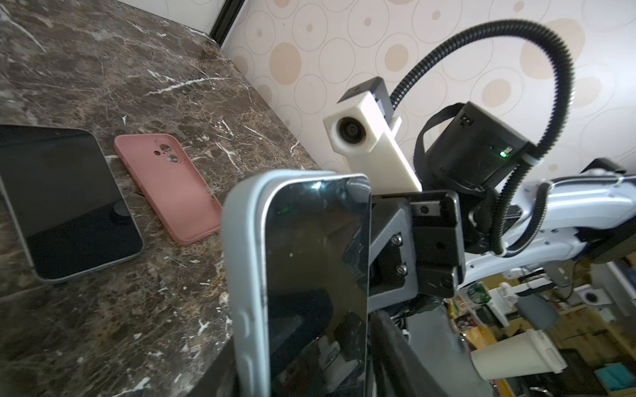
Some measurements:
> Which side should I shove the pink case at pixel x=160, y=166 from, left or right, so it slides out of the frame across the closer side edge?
right
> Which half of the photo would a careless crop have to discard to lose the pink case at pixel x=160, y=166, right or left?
left
